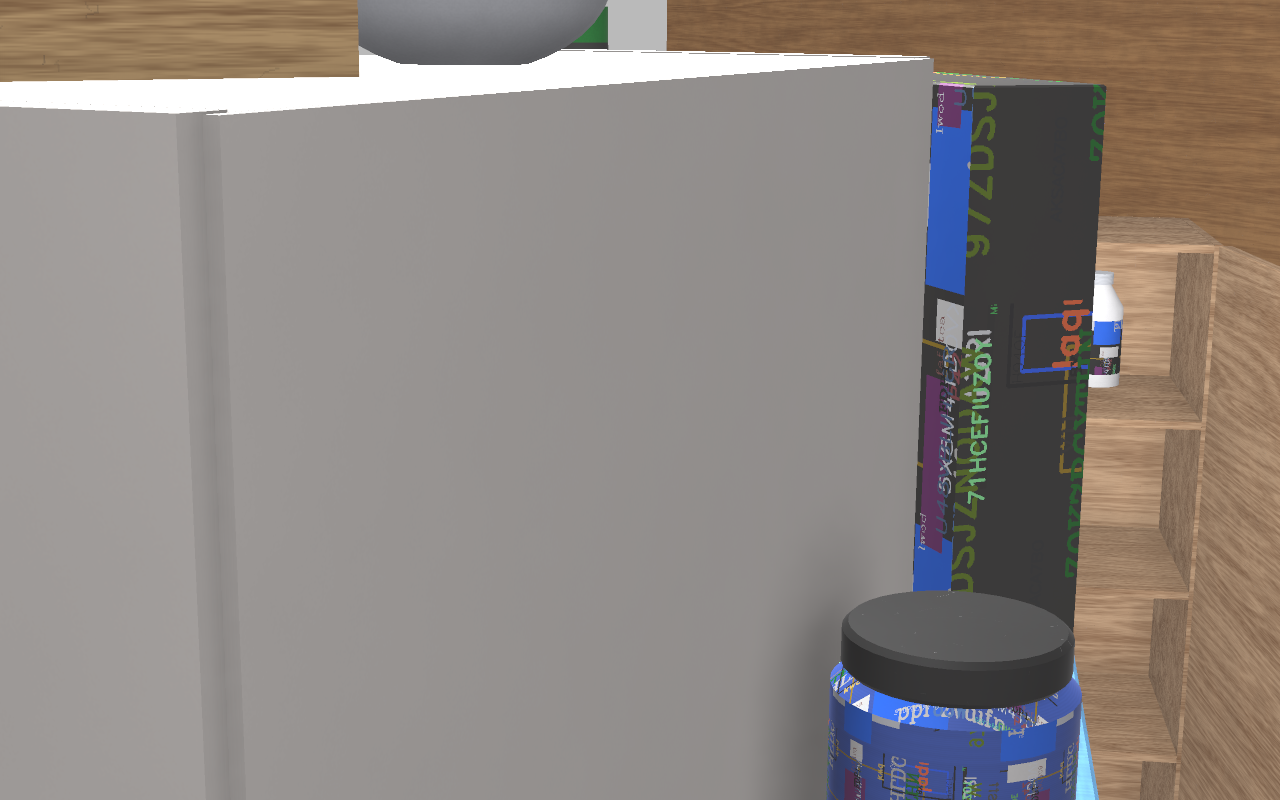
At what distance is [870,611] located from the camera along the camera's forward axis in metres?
0.600

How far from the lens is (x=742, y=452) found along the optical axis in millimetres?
529

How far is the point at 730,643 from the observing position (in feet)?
1.756

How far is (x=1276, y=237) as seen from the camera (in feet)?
14.624

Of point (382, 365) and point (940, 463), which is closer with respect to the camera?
point (382, 365)

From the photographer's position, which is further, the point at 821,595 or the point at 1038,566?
the point at 1038,566

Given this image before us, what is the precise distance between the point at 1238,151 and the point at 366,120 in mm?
4474

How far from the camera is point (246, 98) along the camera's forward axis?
0.354 meters

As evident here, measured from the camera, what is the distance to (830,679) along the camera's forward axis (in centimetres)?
59.5

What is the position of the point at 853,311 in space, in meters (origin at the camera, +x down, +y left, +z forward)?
(-0.029, -0.070, 0.608)

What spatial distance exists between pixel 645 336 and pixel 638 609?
0.071 m

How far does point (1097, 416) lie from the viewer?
6.661 feet

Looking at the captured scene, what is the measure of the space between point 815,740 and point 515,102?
298 mm

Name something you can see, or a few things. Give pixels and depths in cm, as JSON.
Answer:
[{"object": "bowl", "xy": [472, 29], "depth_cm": 52.5}]

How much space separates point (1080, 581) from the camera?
2082 millimetres

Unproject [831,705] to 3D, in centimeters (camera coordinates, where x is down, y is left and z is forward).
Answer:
(9.8, -6.1, 59.1)

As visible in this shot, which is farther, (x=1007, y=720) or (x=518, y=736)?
(x=1007, y=720)

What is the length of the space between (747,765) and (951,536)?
7.23 inches
